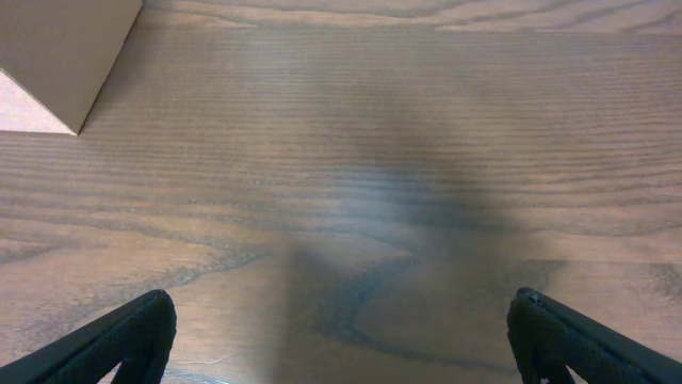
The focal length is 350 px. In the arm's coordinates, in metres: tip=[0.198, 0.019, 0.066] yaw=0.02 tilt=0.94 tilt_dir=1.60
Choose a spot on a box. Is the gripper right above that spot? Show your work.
Box: pixel (62, 35)
Going straight down, the gripper lands at: (339, 344)
Error right in the picture ~ -0.165 m
Error up in the picture ~ 0.161 m
Picture right, in the arm's axes = (cos(yaw), sin(yaw)) = (cos(0.02), sin(0.02)) = (1.000, 0.020)
Picture up, in the arm's axes = (-sin(yaw), cos(yaw)) = (-0.020, 1.000)
Move = error right * picture right + error up * picture up = -0.165 * (1.000, 0.020) + 0.161 * (-0.020, 1.000) = (-0.168, 0.158) m
New position = tip + move = (0.198, 0.019) + (-0.168, 0.158) = (0.030, 0.177) m
Length of the move = sqrt((-0.168)**2 + 0.158**2) = 0.231 m
Lined up (within 0.02 m)? 0.231 >= 0.02, so no
